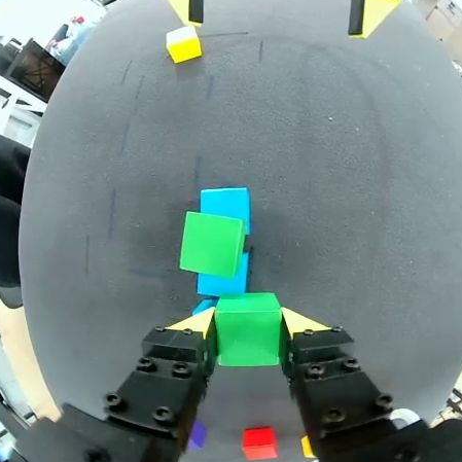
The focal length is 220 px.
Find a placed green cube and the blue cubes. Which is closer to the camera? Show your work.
Placed green cube: pixel (212, 243), depth ≈ 10.9 cm
Blue cubes: pixel (224, 209), depth ≈ 13.9 cm
Depths: 10.9 < 13.9
Closer: placed green cube
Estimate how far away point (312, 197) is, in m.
0.164
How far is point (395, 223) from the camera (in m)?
0.158
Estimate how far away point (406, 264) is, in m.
0.156
